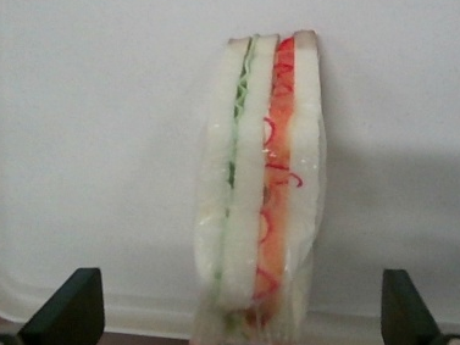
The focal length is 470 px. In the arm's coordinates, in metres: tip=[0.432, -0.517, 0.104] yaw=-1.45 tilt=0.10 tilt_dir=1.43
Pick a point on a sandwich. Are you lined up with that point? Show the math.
Sandwich: pixel (260, 192)
Spot straight below the gripper: (254, 252)
Gap right in the image ≈ 0.001 m
Gap up in the image ≈ 0.020 m
Image right, in the arm's axes = (cos(yaw), sin(yaw)) = (cos(-1.45), sin(-1.45)) = (0.121, -0.993)
Image up, in the arm's axes = (-sin(yaw), cos(yaw)) = (0.993, 0.121)
Move = gap right × image right + gap up × image up = 0.001 × (0.121, -0.993) + 0.020 × (0.993, 0.121) = (0.020, 0.001) m
Target = tip + move = (0.432, -0.517) + (0.020, 0.001) = (0.452, -0.516) m
Length of the move = √(0.020² + 0.001²) = 0.02002 m
Lined up (within 0.02 m)? 0.02002 ≥ 0.02, so no
